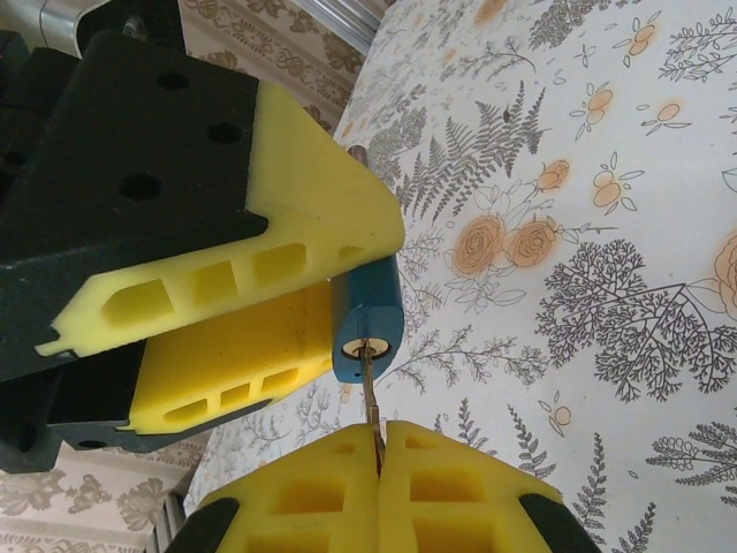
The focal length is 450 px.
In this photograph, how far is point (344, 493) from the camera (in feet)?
0.220

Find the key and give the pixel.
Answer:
(371, 398)

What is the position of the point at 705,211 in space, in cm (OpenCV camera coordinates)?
(12.5, -2.4, 16.7)

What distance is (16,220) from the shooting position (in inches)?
2.25

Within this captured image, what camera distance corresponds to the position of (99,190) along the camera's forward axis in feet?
0.205

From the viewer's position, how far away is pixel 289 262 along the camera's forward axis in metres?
0.083

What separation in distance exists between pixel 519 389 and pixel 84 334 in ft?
0.593

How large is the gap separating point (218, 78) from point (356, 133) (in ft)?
1.548

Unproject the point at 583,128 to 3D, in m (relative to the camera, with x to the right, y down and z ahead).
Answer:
(0.111, -0.078, 0.235)

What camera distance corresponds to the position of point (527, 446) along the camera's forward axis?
0.623 feet

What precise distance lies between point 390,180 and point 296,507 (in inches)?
14.00

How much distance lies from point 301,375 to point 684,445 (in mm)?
126

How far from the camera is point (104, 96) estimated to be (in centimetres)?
7.4

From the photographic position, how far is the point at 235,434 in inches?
18.62

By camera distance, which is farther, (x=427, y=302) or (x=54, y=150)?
(x=427, y=302)

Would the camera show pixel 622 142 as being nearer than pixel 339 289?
No

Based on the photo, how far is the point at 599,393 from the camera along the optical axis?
17.4 cm

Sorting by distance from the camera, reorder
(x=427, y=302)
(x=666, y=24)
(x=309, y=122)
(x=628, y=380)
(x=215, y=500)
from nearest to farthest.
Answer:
(x=215, y=500), (x=309, y=122), (x=628, y=380), (x=666, y=24), (x=427, y=302)
